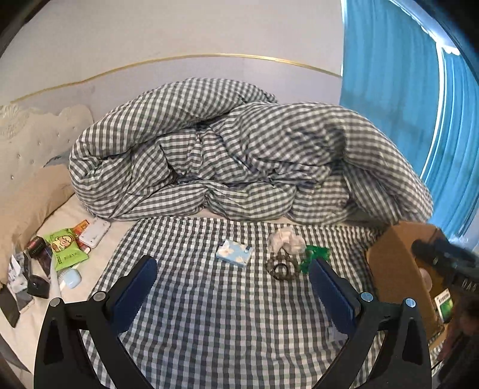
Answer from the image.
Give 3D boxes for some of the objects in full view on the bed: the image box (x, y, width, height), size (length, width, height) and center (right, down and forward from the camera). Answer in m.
green plastic wrapper: [300, 245, 31, 29], [0.072, 0.051, 0.035], [0.180, 0.147, 0.398] m
blue floral tissue pack: [216, 239, 37, 29], [0.073, 0.050, 0.021], [-0.010, 0.136, 0.407] m
crumpled white tissue: [268, 227, 38, 28], [0.076, 0.065, 0.056], [0.110, 0.115, 0.422] m

